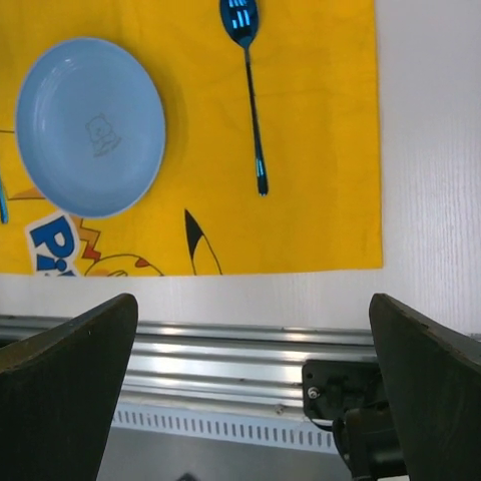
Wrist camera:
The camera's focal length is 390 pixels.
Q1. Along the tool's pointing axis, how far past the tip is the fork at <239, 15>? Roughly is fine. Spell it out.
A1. Thirty-four centimetres.

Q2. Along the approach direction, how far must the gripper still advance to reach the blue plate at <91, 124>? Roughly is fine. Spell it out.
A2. Thirty-three centimetres.

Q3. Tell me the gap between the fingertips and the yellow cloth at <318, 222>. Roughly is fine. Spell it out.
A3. Twenty-eight centimetres.

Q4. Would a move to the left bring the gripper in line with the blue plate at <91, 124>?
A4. Yes.

